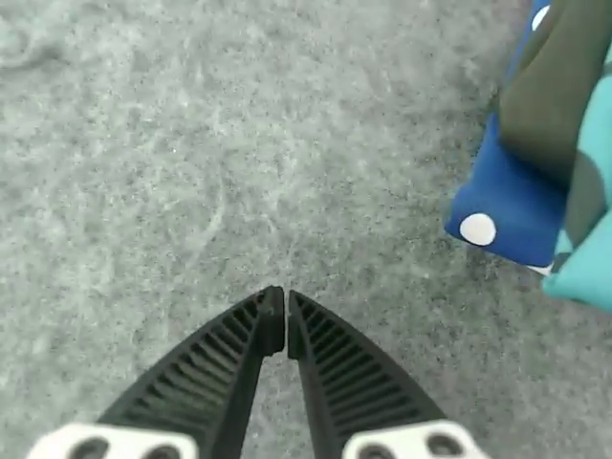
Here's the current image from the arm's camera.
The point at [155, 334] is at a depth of 0.142 m.
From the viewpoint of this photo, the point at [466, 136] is 0.161 m away.
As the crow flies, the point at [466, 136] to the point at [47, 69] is 0.154 m.
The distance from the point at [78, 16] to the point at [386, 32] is 0.115 m.
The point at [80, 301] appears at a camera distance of 0.142 m.
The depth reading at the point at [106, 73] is 0.156 m.
